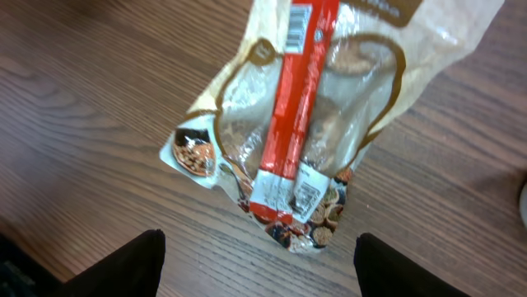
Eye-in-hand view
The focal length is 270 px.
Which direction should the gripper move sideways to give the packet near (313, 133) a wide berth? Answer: left
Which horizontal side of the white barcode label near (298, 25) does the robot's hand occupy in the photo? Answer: left
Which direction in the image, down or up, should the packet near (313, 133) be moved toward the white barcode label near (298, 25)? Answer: up
